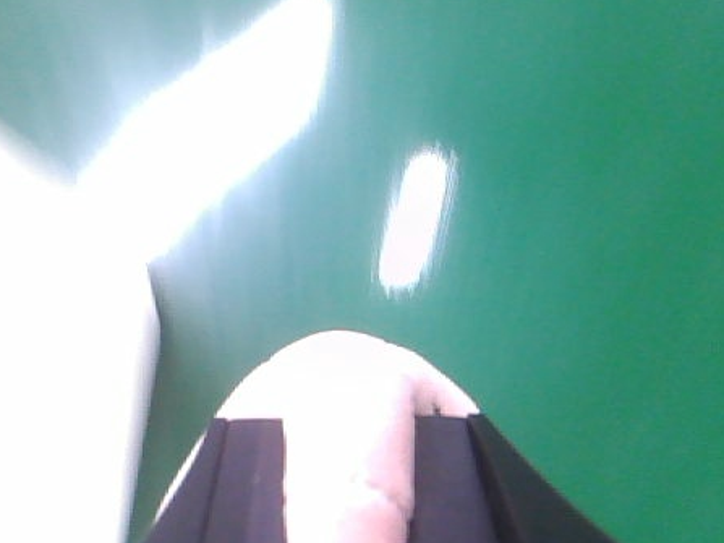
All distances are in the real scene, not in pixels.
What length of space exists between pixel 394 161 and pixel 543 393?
0.315 ft

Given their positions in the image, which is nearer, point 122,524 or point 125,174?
point 122,524

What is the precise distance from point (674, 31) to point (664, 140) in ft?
0.136

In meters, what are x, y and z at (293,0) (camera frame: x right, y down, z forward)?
(-0.026, -0.105, 0.312)

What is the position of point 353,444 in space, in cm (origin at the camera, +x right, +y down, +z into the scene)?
(-0.1, 2.2, 10.2)

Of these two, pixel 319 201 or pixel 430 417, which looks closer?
pixel 430 417

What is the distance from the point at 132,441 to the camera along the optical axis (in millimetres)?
272

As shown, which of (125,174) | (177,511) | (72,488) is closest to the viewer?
(177,511)

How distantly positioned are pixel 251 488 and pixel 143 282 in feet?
0.648

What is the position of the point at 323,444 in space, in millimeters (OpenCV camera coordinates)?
(-5, 22, 102)

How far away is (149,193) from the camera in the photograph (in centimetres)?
30.0

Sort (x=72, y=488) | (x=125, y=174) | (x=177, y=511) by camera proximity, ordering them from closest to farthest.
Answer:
(x=177, y=511) → (x=72, y=488) → (x=125, y=174)

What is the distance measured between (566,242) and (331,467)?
19.2 centimetres

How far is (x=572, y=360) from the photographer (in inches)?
10.37

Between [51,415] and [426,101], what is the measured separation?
170 mm

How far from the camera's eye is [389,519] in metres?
0.094

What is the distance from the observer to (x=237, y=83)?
12.08 inches

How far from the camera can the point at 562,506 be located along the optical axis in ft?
0.307

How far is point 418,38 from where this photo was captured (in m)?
0.301

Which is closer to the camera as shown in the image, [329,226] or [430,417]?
[430,417]

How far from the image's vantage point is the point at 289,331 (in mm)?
279

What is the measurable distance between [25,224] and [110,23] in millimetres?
90

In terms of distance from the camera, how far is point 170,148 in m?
0.304
